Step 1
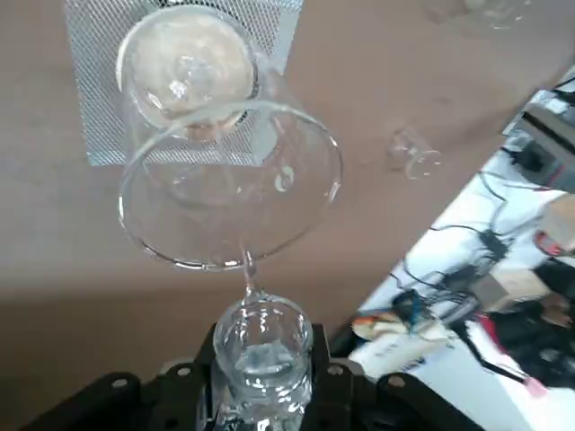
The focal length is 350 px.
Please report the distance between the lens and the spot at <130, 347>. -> 0.693 m
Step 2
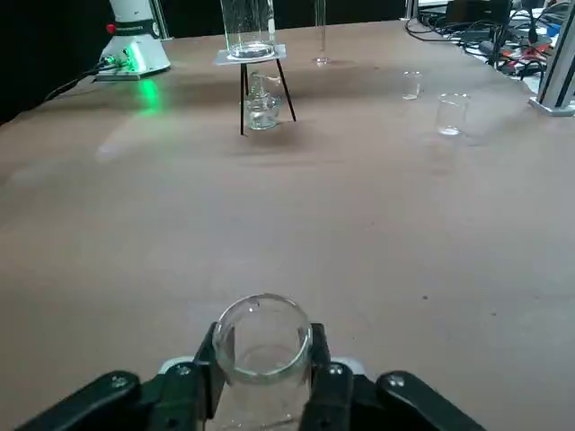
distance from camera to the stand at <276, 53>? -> 0.595 m
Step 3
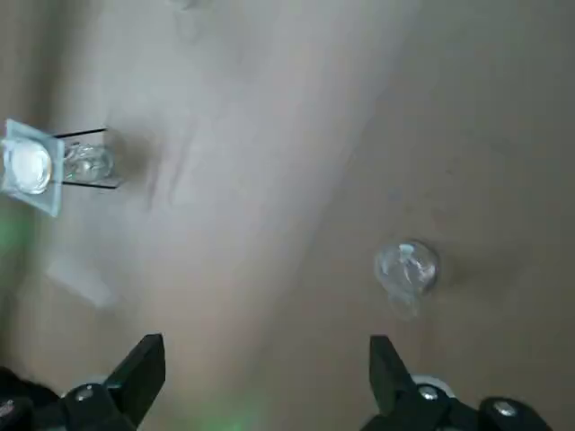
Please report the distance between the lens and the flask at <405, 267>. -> 0.521 m
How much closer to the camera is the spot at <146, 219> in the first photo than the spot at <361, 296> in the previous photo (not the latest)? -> 0.077 m
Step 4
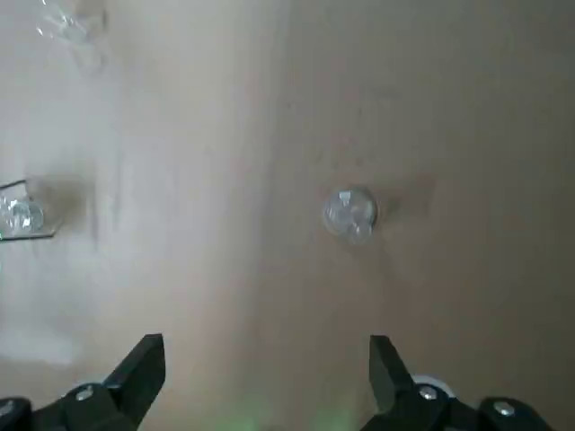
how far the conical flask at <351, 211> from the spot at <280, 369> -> 0.329 m
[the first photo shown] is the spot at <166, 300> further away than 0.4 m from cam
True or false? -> true
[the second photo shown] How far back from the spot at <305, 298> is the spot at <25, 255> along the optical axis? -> 0.082 m
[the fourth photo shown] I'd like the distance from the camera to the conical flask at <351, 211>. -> 0.604 m
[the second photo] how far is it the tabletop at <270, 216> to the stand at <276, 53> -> 0.323 m
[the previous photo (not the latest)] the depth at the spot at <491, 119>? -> 0.452 m
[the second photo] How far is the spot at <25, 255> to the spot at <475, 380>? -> 0.481 m
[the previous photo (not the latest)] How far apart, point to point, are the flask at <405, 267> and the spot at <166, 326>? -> 0.475 m
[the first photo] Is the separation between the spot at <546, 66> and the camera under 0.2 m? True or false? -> false
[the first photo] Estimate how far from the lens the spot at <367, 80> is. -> 0.417 m
